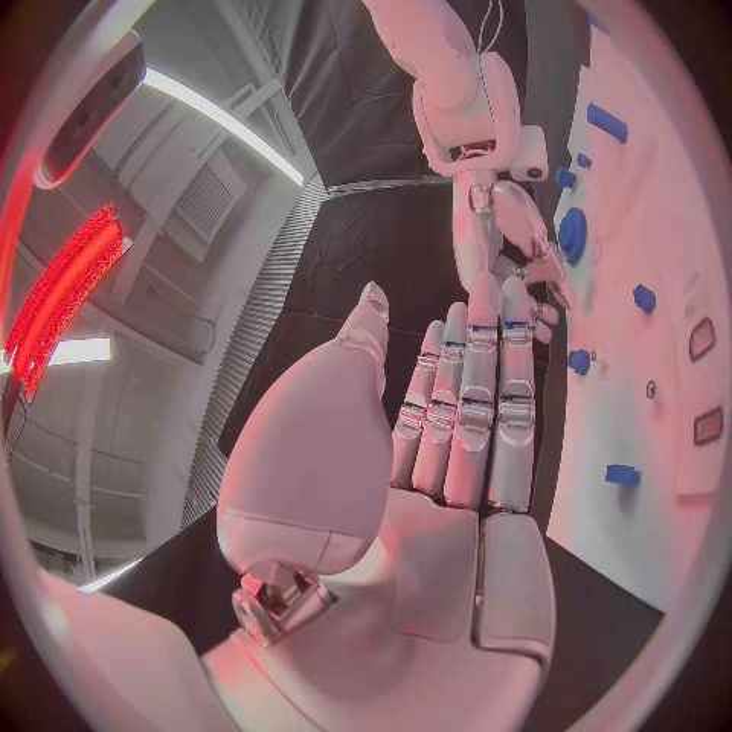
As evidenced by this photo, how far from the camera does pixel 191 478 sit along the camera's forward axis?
1.105 meters

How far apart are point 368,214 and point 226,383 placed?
1237 millimetres

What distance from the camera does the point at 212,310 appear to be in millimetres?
1458

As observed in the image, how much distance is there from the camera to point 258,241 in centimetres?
153.0

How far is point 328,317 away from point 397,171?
81.1 cm

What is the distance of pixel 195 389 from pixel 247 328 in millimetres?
681

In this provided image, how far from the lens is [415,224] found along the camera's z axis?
0.919 m

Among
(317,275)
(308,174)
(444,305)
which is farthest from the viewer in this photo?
(308,174)

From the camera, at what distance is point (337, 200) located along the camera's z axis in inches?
48.23

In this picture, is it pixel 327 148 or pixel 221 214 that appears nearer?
pixel 327 148

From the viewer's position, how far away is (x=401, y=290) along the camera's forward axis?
85.0 cm

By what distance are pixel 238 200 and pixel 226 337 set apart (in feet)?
4.261

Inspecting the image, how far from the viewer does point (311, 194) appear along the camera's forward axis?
1.420 metres

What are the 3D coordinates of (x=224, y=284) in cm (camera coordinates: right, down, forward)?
(-124.9, -57.9, 149.2)

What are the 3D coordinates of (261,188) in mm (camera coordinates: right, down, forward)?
(-1187, -1585, 1789)

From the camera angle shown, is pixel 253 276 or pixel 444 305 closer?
pixel 444 305

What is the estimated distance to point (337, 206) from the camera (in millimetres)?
1204

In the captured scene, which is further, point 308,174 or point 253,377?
point 308,174

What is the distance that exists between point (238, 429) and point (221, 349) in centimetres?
68.1

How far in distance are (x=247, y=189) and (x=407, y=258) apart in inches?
79.74

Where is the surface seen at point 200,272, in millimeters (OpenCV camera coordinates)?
(-1621, -736, 1531)

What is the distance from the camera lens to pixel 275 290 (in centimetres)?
123.1

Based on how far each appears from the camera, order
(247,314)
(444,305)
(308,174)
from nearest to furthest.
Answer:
1. (444,305)
2. (247,314)
3. (308,174)
